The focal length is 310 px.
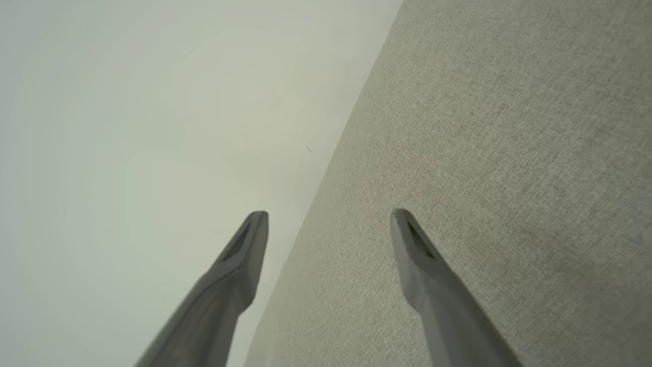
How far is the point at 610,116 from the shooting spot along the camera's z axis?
0.396 ft

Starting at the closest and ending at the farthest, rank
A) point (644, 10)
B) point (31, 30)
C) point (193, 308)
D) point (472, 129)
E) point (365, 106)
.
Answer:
point (193, 308) < point (644, 10) < point (472, 129) < point (365, 106) < point (31, 30)

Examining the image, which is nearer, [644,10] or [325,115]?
[644,10]

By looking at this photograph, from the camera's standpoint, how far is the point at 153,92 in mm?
585

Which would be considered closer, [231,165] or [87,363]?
[231,165]

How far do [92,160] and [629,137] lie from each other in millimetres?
789

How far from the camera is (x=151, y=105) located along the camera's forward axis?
59.5 centimetres

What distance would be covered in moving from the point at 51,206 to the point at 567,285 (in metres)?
0.887

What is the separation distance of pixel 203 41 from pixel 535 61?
0.545 metres

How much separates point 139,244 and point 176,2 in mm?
527

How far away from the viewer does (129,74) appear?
56.9cm

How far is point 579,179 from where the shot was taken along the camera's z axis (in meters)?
0.125

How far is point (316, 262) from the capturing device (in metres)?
0.365

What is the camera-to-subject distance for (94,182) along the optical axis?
64.8cm

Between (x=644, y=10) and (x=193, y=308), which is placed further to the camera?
(x=644, y=10)

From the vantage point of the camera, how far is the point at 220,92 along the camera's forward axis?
59.7 centimetres

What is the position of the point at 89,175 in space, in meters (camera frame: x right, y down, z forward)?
(-0.492, -0.016, 0.640)

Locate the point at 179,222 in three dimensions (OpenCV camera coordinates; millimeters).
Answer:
(-342, 91, 710)

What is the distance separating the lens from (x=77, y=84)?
0.565 meters

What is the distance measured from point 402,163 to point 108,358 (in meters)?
1.138

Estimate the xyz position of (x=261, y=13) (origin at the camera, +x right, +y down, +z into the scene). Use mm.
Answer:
(-110, -291, 547)

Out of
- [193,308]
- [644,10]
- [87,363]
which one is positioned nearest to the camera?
[193,308]

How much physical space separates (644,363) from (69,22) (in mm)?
767
